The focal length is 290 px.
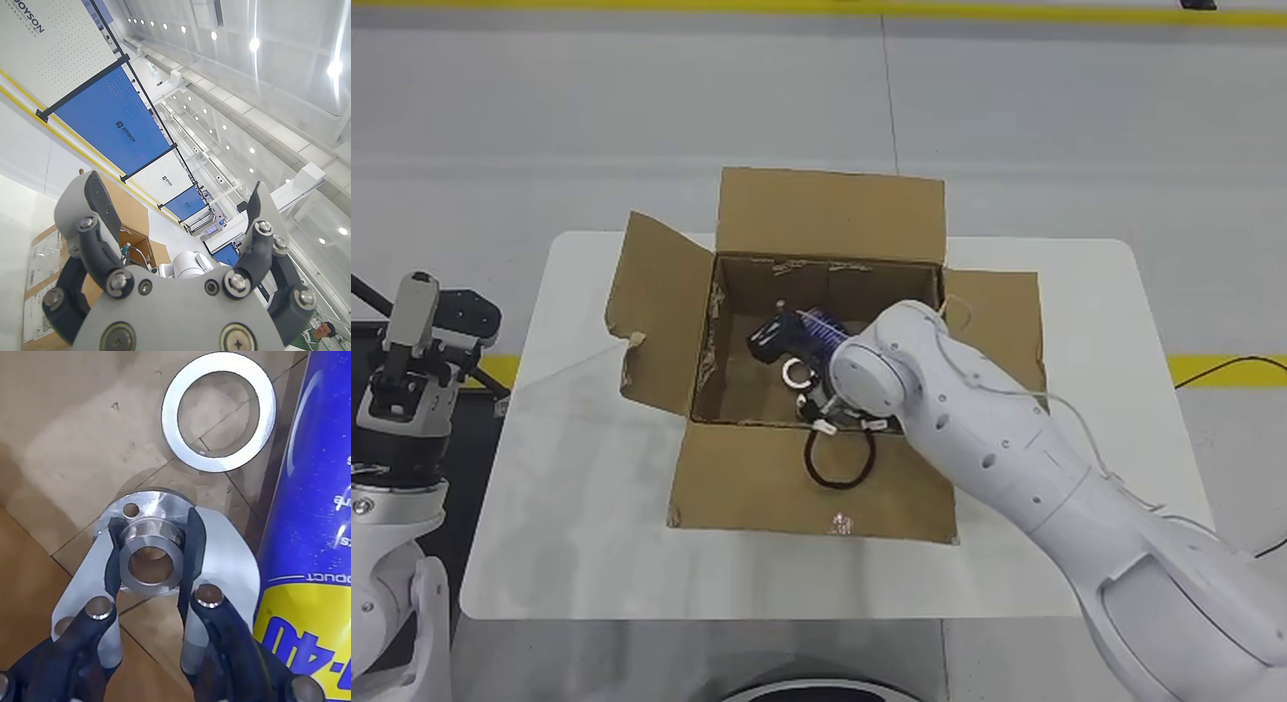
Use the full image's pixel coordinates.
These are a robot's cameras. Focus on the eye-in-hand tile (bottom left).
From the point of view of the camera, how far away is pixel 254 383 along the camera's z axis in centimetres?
12.8

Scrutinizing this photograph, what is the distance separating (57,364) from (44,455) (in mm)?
47

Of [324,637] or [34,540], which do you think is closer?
[324,637]

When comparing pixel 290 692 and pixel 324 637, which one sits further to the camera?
pixel 324 637

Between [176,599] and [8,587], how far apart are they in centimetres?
9.8

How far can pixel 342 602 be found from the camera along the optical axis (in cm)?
10.7

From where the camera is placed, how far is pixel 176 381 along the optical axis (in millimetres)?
128

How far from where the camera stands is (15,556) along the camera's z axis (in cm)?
15.9

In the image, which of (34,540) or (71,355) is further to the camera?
(34,540)

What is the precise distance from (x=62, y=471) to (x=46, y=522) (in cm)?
3.4

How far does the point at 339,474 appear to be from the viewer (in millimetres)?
99

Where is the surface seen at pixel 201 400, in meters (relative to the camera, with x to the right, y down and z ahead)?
(0.013, -0.061, 0.141)

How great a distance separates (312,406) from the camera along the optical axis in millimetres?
104

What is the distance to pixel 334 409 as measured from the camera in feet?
0.317

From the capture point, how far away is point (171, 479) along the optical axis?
15.8 cm

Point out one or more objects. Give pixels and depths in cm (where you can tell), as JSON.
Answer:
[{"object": "flat silver metal ring", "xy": [218, 362]}, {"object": "small flanged silver metal bushing", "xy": [151, 506], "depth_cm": 13.3}]

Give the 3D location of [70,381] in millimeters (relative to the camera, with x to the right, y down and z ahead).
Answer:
(-52, -71, 138)

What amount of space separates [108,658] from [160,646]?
13.1 centimetres
